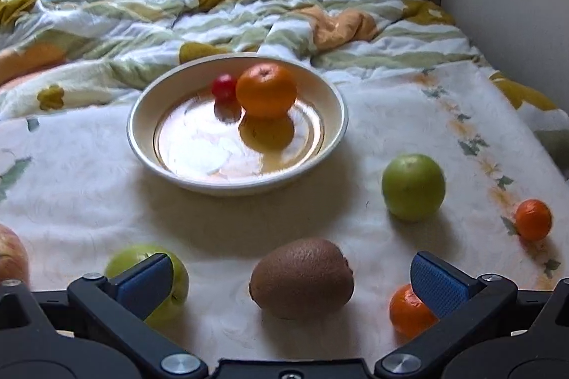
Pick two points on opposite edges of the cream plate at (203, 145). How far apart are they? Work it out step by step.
Actual size: about 19.1 cm
Opposite edges: (128, 132), (347, 116)
Size in pixels = sqrt((347 - 128)^2 + (132 - 116)^2) = 220 px
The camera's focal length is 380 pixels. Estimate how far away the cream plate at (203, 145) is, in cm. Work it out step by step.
Depth = focal length * actual size / size in pixels = 380 * 19.1 / 220 = 33.0 cm
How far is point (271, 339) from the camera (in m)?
0.217
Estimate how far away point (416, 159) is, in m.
0.272
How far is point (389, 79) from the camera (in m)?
0.450
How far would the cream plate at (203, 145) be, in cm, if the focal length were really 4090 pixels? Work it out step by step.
Depth = focal length * actual size / size in pixels = 4090 * 19.1 / 220 = 355.1 cm
